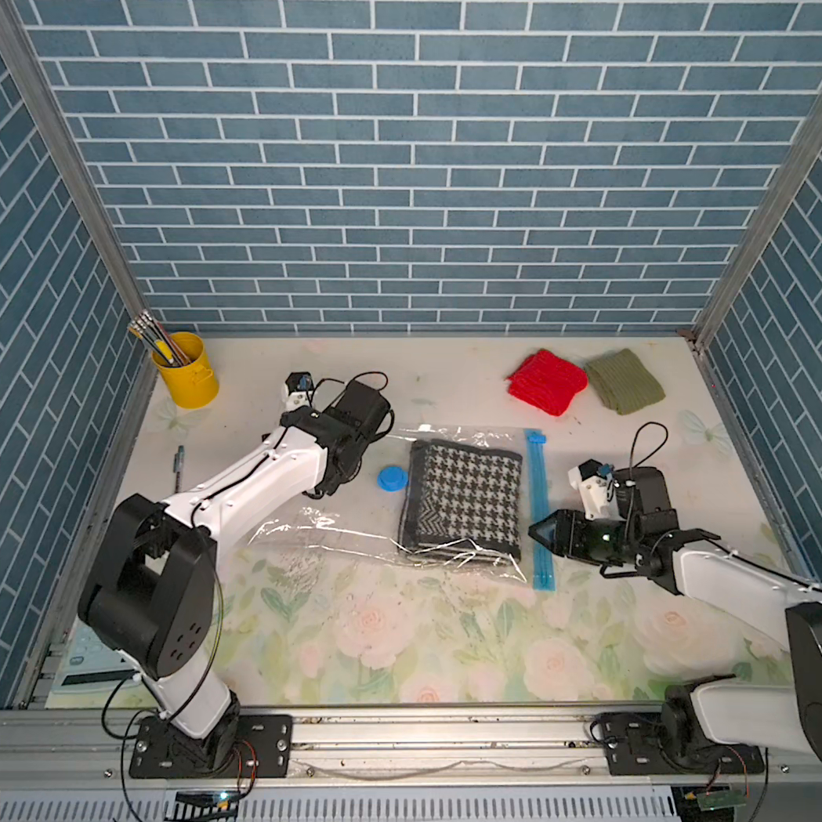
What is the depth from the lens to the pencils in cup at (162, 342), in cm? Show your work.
Opposite edges: (138, 318), (186, 366)
Real size ≈ 11.6 cm
Size in the image = √((186 - 138)² + (366 - 318)²) = 68 px
Focal length ≈ 580 px
Depth = focal length · real size / size in the image = 580 · 11.6 / 68 = 98.9 cm
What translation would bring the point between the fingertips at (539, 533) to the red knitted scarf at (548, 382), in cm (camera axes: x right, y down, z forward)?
6.1, -23.9, 19.4
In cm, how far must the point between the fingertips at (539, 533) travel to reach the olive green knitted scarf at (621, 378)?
37.2
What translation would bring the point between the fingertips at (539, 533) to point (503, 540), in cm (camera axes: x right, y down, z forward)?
-5.9, 0.7, -1.4
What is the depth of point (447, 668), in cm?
81.9
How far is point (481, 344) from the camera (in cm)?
123.3
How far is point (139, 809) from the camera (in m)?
0.710
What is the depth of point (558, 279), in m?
1.155
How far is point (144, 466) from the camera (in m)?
1.040
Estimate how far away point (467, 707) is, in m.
0.798
